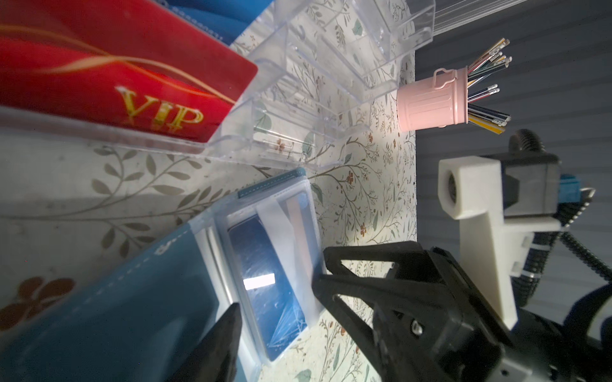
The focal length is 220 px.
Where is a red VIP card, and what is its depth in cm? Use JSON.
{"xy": [109, 61], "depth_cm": 6.2}
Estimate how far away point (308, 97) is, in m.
0.19
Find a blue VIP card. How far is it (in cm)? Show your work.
Position in the image: (277, 309)
Edges: (247, 293), (288, 279)
Size in the image = √((288 - 247)² + (293 - 279)²) = 43 px
Real size ≈ 2.7 cm
Distance = focal length · real size / size in the image = 220 · 2.7 / 43 = 13.8 cm
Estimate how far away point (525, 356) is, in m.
0.10
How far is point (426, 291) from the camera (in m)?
0.12
